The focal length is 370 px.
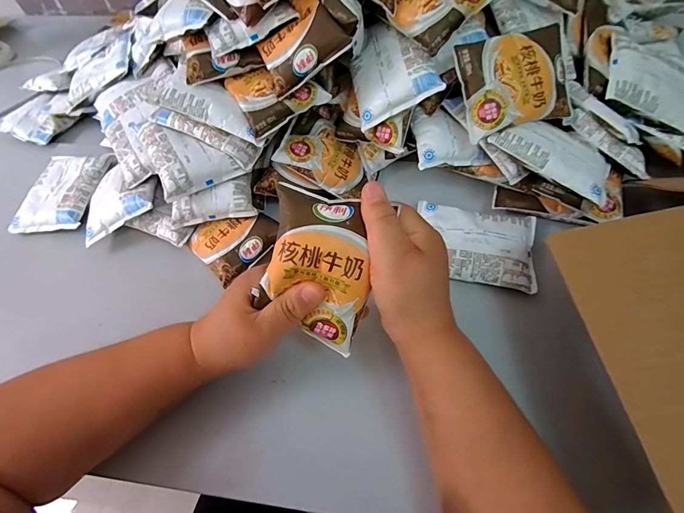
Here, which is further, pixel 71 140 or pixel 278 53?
pixel 71 140

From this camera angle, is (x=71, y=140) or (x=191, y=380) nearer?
(x=191, y=380)

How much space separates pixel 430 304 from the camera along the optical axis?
0.838 ft

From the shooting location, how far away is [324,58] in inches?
14.47

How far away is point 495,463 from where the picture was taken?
0.227 meters

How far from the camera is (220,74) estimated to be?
1.304 feet

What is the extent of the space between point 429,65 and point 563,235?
21.3 cm

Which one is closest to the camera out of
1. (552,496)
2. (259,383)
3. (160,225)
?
(552,496)

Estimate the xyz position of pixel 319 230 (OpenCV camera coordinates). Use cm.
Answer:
(-1.6, -1.9, 26.0)

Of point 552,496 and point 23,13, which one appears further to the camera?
point 23,13

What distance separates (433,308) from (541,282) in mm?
184

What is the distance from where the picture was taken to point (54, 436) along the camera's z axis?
10.62 inches

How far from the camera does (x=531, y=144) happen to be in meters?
0.380

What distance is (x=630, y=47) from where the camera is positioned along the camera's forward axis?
16.91 inches

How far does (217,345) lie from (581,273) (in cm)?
30.1

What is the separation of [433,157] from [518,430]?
28.0 centimetres

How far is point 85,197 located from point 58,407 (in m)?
0.293

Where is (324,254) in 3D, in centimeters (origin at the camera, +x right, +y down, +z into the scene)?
(-1.3, -0.2, 26.3)

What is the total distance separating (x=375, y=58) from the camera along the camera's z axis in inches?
15.90

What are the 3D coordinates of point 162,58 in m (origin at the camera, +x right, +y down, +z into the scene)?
(-0.262, -0.289, 0.533)

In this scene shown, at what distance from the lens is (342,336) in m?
0.286

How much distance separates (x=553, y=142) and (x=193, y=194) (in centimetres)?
39.2

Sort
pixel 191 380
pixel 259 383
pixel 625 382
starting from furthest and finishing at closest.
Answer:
pixel 259 383, pixel 191 380, pixel 625 382
